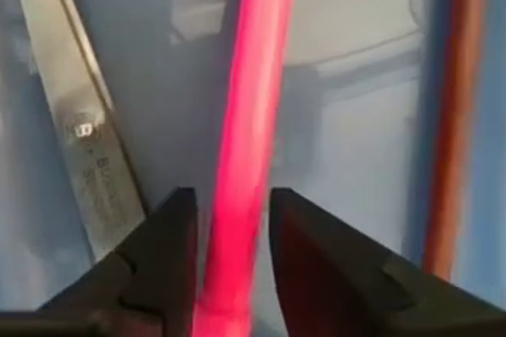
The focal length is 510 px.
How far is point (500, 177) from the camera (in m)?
0.125
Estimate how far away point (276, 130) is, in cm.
11.7
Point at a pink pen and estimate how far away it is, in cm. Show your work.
Pixel: (245, 104)
Opposite edges: (218, 158), (269, 166)
Size in pixels = √((269 − 218)² + (166 − 158)²) = 52 px
Real size ≈ 1.0 cm
Depth = focal length × real size ÷ size in pixels = 510 × 1.0 ÷ 52 = 9.8 cm
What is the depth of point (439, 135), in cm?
11.9
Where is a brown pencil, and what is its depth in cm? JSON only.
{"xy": [456, 71], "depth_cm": 11.3}
